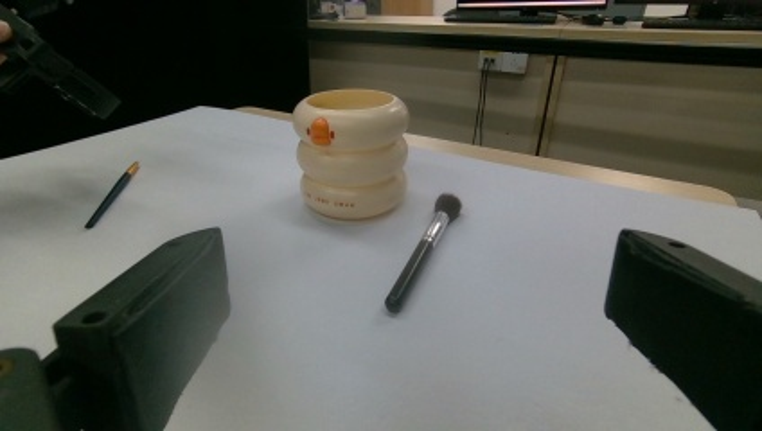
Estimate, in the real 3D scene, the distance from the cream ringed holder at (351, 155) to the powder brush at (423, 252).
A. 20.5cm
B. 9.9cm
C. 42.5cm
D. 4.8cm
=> B. 9.9cm
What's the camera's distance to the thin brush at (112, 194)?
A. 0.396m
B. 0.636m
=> A. 0.396m
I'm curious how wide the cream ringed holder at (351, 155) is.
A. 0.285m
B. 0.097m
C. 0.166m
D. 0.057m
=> B. 0.097m
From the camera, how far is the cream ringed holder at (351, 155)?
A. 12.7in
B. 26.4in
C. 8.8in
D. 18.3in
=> A. 12.7in
